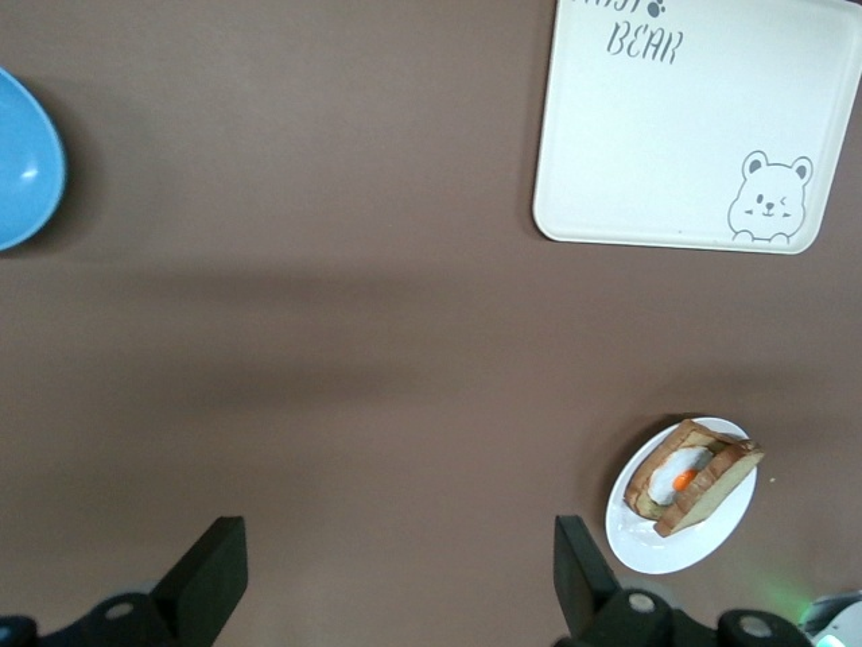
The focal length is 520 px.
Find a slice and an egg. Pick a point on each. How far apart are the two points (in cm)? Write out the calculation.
Slice: pixel (741, 457), depth ≈ 57.6 cm
Egg: pixel (687, 461), depth ≈ 60.7 cm
Difference across the image ≈ 4.7 cm
Depth difference = 60.7 - 57.6 = 3.1 cm
Distance = sqrt(difference across the image^2 + depth difference^2) = sqrt(4.7^2 + 3.1^2) = 5.6 cm
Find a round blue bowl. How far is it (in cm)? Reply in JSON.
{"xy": [31, 148], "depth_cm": 37.3}
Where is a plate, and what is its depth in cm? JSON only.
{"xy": [639, 546], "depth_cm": 66.3}
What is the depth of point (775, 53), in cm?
54.3
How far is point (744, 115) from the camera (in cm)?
55.4
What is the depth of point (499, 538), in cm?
62.1
